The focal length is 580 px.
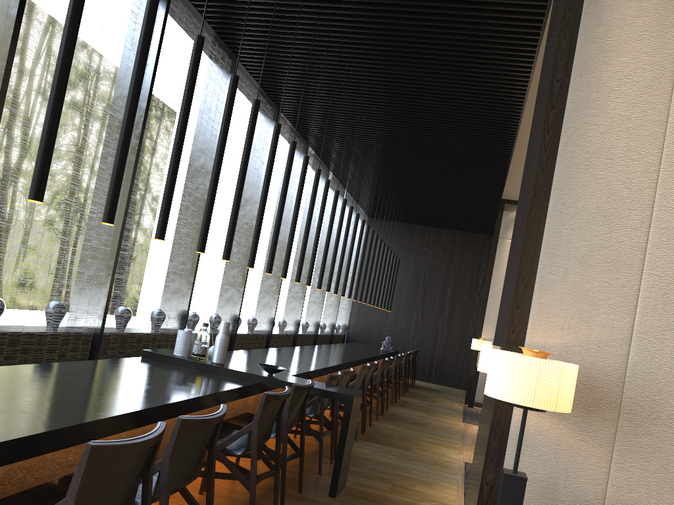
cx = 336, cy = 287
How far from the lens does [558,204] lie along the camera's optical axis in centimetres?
293

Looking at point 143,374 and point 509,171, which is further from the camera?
point 509,171

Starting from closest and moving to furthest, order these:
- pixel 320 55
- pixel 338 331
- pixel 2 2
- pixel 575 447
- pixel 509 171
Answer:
pixel 575 447, pixel 2 2, pixel 320 55, pixel 509 171, pixel 338 331

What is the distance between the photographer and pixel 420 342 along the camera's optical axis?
1481 centimetres

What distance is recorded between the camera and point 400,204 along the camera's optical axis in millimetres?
12990

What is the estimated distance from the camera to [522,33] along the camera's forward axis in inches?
194

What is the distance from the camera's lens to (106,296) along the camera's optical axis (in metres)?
5.00

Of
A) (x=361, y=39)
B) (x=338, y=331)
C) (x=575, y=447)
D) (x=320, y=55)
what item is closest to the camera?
(x=575, y=447)

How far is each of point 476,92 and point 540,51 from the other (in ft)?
2.61

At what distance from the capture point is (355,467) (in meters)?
5.25

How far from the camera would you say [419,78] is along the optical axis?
6.15 metres

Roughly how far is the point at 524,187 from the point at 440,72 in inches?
107

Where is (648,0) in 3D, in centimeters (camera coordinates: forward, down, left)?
(291, -143, -155)

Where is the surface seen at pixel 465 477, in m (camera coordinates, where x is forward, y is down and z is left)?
(5.62, 1.84, -1.23)

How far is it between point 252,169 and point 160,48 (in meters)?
2.98

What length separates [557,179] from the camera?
2.94m

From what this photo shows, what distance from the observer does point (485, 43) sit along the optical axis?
520 centimetres

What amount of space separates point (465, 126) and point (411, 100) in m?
0.88

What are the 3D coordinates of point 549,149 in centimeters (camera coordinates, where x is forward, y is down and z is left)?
(295, -70, -108)

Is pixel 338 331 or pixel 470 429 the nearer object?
pixel 470 429

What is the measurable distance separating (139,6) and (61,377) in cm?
353

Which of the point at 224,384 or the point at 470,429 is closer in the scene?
the point at 224,384

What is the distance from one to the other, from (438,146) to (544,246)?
5.72 m
